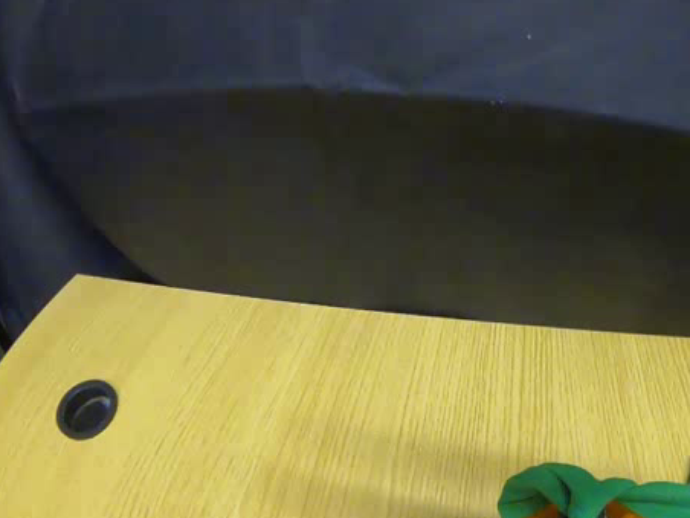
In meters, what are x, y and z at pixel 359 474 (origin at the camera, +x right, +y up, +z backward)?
(-0.002, -0.136, -0.259)

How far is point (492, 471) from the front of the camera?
243 mm

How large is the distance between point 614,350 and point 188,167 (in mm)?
325

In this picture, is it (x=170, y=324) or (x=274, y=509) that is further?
(x=170, y=324)

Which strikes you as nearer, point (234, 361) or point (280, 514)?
point (280, 514)

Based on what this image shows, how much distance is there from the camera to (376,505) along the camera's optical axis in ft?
0.785

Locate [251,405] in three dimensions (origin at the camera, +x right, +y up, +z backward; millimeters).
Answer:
(-71, -104, -316)

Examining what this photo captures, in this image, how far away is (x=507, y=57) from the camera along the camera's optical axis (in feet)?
0.656

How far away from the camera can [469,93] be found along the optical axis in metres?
0.219

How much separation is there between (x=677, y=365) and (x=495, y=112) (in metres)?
0.236

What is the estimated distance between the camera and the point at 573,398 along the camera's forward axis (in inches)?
10.79

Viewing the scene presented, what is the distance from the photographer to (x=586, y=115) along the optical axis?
0.205 metres

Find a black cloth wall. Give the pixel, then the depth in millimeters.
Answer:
(565, 22), 179 millimeters

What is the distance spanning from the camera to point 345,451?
0.274 m

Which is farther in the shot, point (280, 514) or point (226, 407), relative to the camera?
point (226, 407)

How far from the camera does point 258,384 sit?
1.083 feet

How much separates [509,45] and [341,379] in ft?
0.810

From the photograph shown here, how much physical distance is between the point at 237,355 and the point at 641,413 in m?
0.288

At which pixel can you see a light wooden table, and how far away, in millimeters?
[258, 466], 274 millimeters
